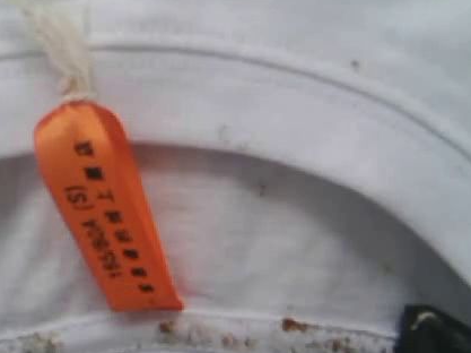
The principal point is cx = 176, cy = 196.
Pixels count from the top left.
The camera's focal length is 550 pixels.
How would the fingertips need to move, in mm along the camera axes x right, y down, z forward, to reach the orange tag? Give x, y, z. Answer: (-17, -37, -26)
